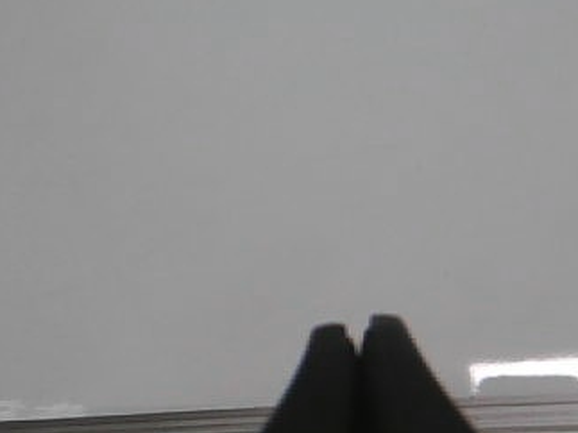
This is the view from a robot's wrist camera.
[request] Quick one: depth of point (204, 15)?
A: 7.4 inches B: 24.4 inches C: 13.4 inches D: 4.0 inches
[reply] C
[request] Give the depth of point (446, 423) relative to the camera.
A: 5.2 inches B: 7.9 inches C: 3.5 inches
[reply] C
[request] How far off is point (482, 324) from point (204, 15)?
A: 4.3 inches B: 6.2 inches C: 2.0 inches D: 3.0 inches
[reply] B
